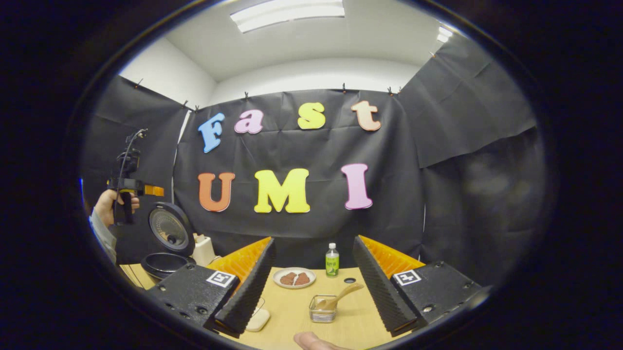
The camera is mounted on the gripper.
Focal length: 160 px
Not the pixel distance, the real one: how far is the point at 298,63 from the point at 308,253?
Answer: 2.186 m.
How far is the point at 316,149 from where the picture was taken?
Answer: 1.005 m.
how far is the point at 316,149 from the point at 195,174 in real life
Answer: 0.914 m.
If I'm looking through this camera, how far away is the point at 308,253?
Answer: 0.855 m.
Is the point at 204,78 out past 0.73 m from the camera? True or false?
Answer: True.
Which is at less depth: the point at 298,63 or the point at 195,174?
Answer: The point at 195,174.
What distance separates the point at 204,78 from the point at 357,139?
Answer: 2.247 m.
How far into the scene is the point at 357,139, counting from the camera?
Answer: 0.971 m.
